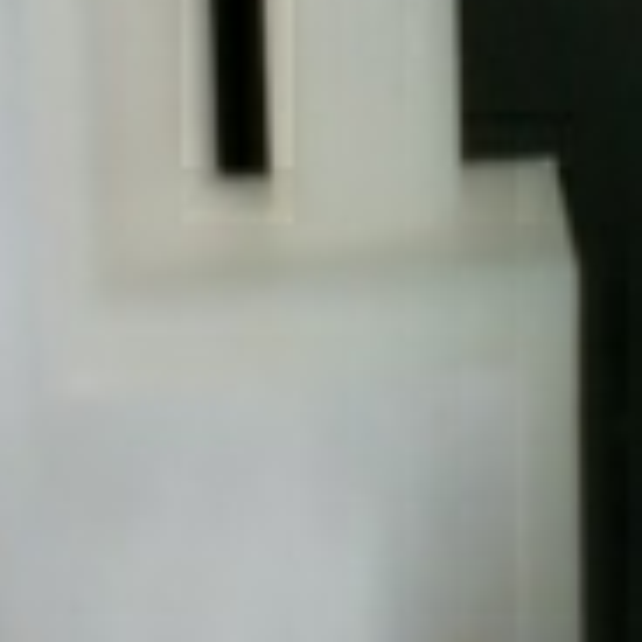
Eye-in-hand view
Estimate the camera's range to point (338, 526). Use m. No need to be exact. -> Roughly 0.11 m
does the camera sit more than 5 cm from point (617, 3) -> Yep
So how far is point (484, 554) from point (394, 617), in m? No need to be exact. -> Roughly 0.01 m
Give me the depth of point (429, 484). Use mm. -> Roughly 109 mm
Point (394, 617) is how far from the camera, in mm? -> Roughly 112 mm
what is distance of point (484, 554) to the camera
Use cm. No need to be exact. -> Roughly 11 cm
